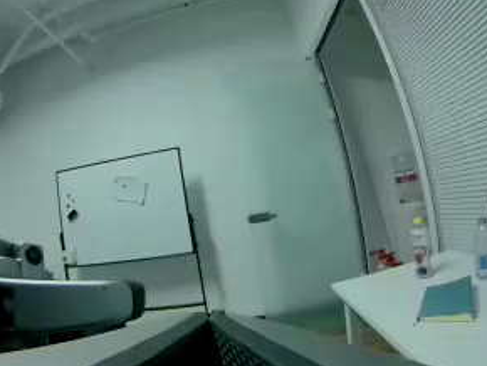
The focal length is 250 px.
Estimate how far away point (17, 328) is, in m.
0.107
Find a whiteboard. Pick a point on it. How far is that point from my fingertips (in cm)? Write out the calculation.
Where the fingertips would meet: pixel (196, 299), depth ≈ 10.7 cm
Whiteboard: pixel (120, 209), depth ≈ 206.5 cm
Forward = object depth - fingertip depth = 206.5 - 10.7 = 195.8 cm
Right of the fingertips ≈ -77.4 cm
Down from the fingertips ≈ 19.1 cm
Straight-line distance = √(forward² + right² + down²) = √(195.8² + (-77.4)² + 19.1²) = 211.4 cm
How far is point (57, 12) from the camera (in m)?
2.143
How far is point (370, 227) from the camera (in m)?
2.112
